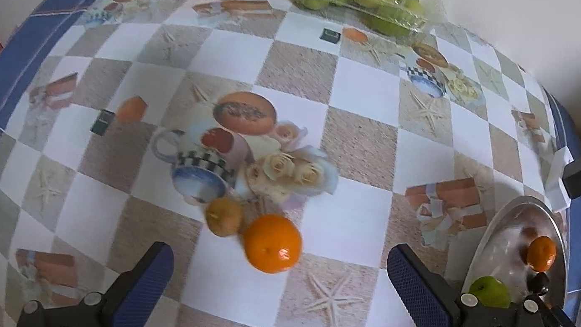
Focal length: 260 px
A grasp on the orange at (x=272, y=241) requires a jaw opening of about 3 centimetres.
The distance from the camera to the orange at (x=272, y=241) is 14 centimetres.
